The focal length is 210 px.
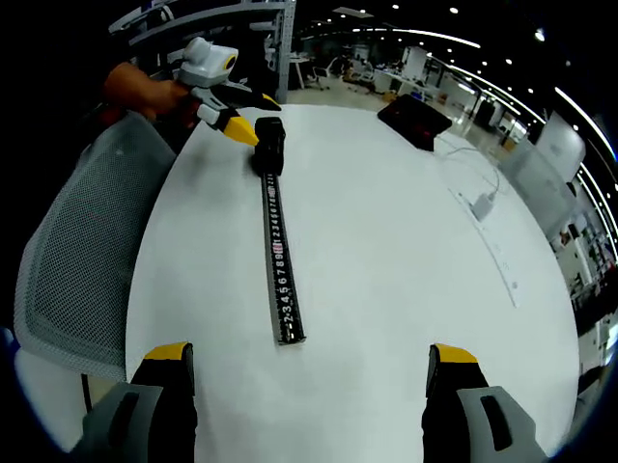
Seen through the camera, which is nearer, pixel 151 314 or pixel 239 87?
pixel 151 314

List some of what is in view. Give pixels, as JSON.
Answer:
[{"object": "grey mesh chair", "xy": [88, 261]}]

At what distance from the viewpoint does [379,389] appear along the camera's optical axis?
15.8 centimetres

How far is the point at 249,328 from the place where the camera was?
18.2 cm

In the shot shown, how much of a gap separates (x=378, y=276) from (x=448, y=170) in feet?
1.346

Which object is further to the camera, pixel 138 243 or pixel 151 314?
pixel 138 243

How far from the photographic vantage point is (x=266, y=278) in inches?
8.41

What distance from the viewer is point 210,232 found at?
0.782ft

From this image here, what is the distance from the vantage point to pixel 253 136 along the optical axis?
0.210 meters

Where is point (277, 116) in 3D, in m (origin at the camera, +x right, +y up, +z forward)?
(-0.090, 0.348, 0.464)

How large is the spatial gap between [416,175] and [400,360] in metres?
0.355

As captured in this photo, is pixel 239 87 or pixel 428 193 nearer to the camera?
pixel 239 87

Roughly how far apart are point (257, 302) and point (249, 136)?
188 mm

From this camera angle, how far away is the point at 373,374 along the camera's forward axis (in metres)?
0.166

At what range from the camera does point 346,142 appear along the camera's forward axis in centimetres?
40.2

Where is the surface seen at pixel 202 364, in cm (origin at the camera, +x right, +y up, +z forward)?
(-10.5, -11.5, 15.3)

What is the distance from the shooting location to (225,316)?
184 mm

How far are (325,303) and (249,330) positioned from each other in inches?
3.23
